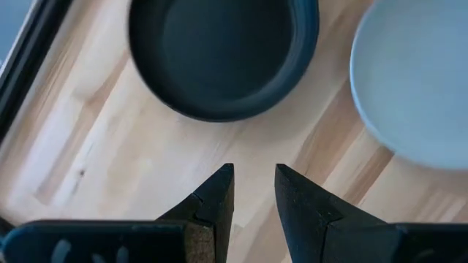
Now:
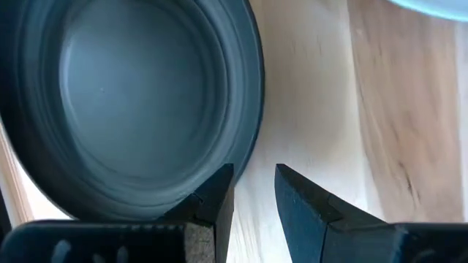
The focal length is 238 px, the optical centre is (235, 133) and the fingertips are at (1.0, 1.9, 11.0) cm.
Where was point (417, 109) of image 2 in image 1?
[329, 146]
